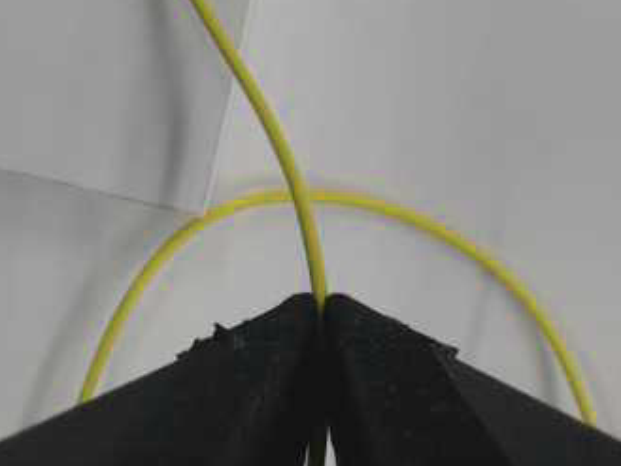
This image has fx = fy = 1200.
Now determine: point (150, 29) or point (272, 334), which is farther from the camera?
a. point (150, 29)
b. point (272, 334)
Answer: a.
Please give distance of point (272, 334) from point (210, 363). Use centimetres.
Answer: 1.7 cm.
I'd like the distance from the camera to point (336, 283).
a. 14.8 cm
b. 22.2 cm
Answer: b.
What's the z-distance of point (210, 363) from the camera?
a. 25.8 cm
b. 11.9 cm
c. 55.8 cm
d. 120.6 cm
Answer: b.
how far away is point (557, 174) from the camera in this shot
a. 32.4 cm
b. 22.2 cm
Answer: b.
